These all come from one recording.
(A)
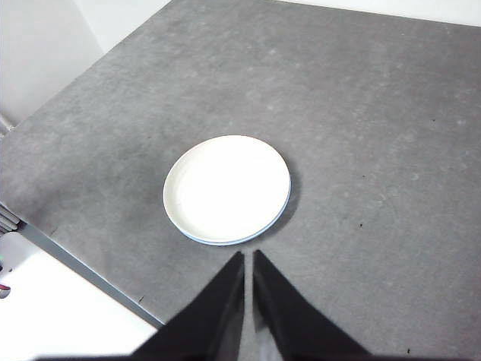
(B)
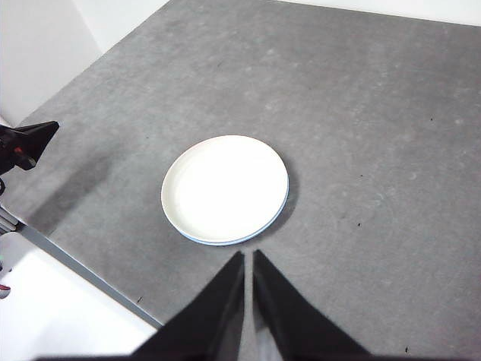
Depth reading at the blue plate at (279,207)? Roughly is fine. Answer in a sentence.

The blue plate at (279,207) lies at roughly 20 in from the camera.

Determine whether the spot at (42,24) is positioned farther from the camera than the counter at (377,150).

Yes

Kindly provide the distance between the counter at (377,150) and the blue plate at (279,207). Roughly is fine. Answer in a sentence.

The counter at (377,150) and the blue plate at (279,207) are 7 in apart.

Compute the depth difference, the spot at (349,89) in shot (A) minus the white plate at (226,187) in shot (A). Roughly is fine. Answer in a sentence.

From the camera, the spot at (349,89) in shot (A) is more distant than the white plate at (226,187) in shot (A) by 3 in.

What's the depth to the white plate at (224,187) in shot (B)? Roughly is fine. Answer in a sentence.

In camera coordinates, the white plate at (224,187) in shot (B) has a depth of 22 in.

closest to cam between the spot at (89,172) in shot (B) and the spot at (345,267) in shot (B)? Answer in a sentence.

Looking at the spot at (89,172) in shot (B) and the spot at (345,267) in shot (B), the camera sits closer to the spot at (345,267) in shot (B).

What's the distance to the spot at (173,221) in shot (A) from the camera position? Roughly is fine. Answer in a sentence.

The z-distance from the camera to the spot at (173,221) in shot (A) is 21 in.

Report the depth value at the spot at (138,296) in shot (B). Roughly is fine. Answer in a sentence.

Along the camera's viewing axis, the spot at (138,296) in shot (B) is 19 in out.

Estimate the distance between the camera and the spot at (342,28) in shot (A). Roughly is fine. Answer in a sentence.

The photo places the spot at (342,28) in shot (A) at a depth of 30 in.

